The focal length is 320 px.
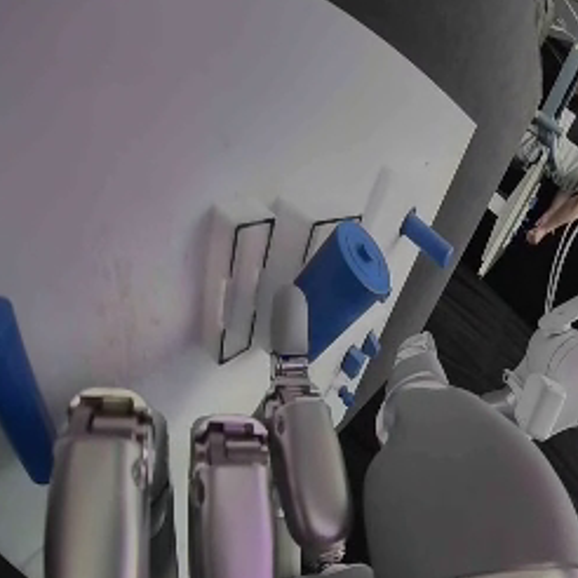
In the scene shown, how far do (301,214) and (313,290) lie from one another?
0.024 meters

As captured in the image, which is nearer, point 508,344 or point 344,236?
point 344,236

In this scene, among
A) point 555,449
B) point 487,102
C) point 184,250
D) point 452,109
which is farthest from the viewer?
point 555,449

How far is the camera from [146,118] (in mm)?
79

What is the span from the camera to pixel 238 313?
0.415 ft

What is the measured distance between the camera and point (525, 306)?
1.926 metres

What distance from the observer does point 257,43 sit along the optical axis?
9.0cm

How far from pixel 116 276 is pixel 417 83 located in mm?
161

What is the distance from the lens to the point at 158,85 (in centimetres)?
7.7

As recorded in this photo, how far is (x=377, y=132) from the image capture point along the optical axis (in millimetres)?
155

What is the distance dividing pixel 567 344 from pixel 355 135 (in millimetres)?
271

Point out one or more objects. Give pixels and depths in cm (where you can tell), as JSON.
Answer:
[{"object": "blue block", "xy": [341, 280], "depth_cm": 12.0}, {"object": "long blue peg", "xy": [8, 386]}]

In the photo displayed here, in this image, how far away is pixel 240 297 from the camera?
12.3cm

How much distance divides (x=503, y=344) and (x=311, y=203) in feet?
7.220

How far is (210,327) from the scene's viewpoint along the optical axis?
0.422 feet

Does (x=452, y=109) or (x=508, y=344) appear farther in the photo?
(x=508, y=344)

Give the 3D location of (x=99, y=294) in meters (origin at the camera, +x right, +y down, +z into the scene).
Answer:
(-0.058, -0.001, 0.090)

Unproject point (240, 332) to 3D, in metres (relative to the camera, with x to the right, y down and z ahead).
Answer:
(-0.020, 0.014, 0.132)
